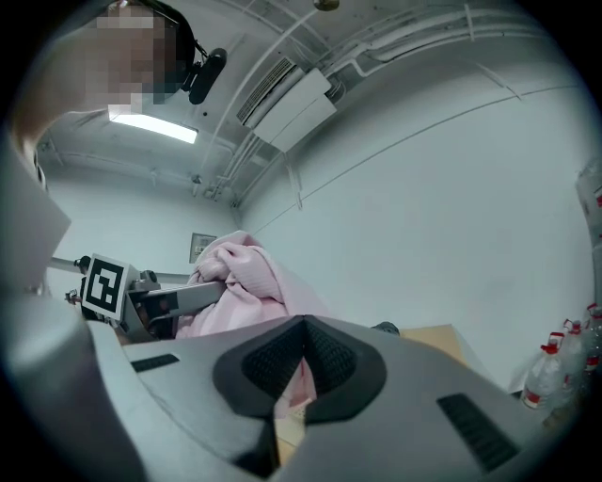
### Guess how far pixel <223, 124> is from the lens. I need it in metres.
1.68 m.

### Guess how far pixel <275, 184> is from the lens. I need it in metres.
2.24 m.

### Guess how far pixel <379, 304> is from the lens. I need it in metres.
0.96 m.

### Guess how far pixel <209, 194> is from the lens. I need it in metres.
2.58 m.

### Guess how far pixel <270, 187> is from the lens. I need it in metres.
2.33 m.

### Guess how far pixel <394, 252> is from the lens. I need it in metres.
0.95 m.

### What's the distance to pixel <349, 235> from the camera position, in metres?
1.24 m.

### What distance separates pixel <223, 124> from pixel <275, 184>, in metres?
1.31 m.

